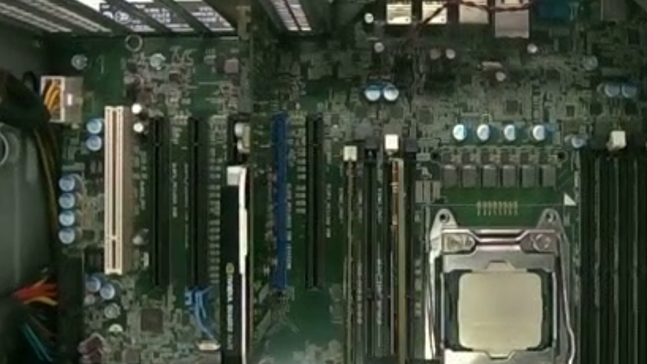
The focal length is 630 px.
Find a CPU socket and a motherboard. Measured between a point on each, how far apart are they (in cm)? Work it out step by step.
CPU socket: at (500, 325), depth ≈ 32.2 cm
Motherboard: at (431, 198), depth ≈ 33.0 cm
Offset across the image ≈ 7.4 cm
Depth offset = 33.0 - 32.2 = 0.8 cm
Distance = √(offset across the image² + depth offset²) = √(7.4² + 0.8²) = 7.4 cm
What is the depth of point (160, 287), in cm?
32.3
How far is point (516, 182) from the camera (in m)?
0.329
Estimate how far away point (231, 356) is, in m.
0.261
